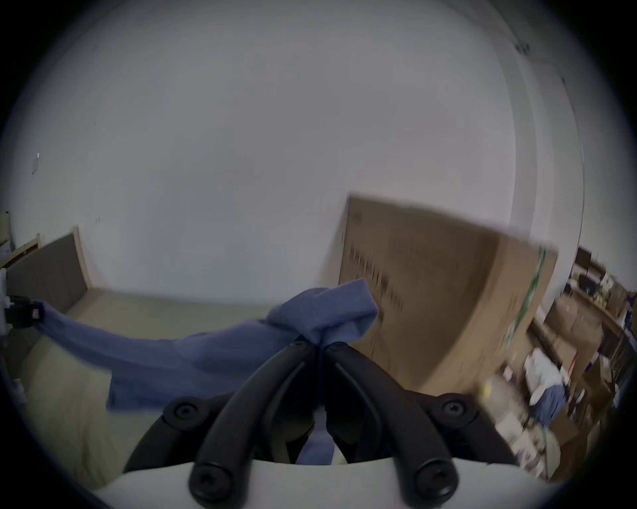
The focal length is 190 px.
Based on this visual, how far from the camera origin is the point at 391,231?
411 mm

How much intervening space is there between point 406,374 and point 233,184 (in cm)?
77.5

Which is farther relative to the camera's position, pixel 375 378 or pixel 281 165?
pixel 281 165

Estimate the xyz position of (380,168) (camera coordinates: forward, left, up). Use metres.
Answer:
(0.702, -0.257, 0.359)

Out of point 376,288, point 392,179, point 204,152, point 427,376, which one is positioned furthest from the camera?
point 392,179

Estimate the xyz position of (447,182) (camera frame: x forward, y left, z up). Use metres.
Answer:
(0.777, -0.661, 0.370)

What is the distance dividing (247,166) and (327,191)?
31.8 centimetres

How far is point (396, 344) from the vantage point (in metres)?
0.359

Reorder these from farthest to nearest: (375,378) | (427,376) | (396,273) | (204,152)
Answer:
1. (204,152)
2. (396,273)
3. (427,376)
4. (375,378)

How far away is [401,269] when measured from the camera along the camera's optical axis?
367mm

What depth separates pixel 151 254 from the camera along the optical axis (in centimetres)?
63.0

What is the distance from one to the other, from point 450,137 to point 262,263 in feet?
3.675

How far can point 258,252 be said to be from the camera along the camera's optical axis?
0.734 metres

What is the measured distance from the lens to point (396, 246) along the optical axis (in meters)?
0.389

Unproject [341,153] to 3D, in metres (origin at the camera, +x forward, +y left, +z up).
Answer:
(0.658, -0.089, 0.389)

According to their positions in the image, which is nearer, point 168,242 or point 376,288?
point 376,288

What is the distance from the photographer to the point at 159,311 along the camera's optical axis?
0.581 meters

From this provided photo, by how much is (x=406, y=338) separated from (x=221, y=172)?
76.3cm

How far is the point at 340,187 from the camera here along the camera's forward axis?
706 millimetres

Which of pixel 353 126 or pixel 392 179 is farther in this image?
pixel 392 179

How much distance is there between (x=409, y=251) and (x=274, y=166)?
0.546 meters

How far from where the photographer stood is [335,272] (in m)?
0.835

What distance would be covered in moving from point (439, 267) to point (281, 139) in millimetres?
647
